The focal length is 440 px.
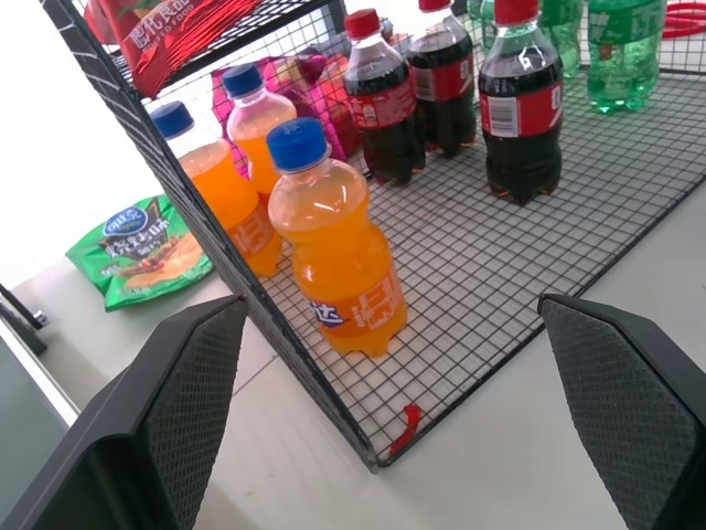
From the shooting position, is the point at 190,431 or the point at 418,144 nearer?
the point at 190,431

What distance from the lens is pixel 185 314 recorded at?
0.085 meters

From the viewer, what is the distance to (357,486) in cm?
23.3

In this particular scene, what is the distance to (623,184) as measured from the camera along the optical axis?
1.134 feet

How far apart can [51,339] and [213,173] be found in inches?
9.94

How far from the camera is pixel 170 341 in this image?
0.242 ft

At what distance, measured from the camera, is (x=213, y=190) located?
326 mm

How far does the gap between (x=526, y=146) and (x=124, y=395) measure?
327mm

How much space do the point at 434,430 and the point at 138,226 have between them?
40.2cm

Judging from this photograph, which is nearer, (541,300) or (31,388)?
(541,300)

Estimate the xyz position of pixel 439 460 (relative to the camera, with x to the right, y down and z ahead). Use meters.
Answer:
(0.045, 0.102, 0.230)

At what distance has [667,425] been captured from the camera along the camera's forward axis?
63mm

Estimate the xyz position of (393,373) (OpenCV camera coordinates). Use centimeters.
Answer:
(2.5, 6.8, 28.0)

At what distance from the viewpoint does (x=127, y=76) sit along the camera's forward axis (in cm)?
17.3

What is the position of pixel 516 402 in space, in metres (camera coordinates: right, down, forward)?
(0.090, 0.074, 0.241)

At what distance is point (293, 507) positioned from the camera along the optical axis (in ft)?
0.774

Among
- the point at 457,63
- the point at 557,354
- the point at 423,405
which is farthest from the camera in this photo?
the point at 457,63

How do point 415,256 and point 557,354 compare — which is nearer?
point 557,354

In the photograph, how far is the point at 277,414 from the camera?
0.928 ft

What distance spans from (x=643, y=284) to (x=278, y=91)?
0.388 metres

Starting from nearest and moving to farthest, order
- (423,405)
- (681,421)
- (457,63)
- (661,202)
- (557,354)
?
(681,421) < (557,354) < (423,405) < (661,202) < (457,63)

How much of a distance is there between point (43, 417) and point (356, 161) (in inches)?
14.12

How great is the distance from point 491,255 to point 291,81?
301mm
